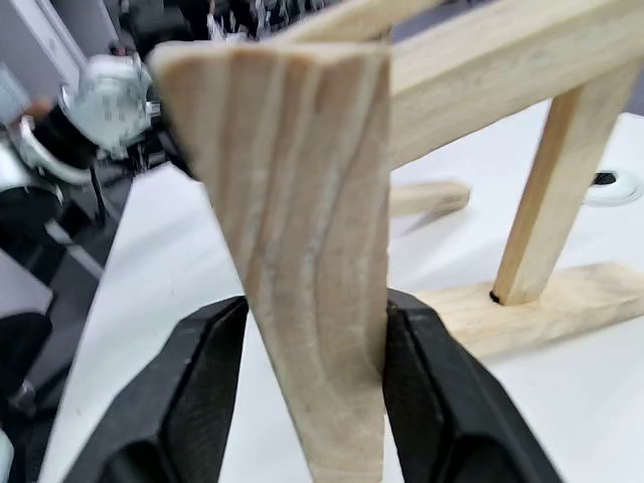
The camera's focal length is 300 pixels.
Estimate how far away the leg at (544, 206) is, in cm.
15.2
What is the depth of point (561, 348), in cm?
18.8
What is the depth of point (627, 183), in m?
0.252
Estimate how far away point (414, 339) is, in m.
0.066
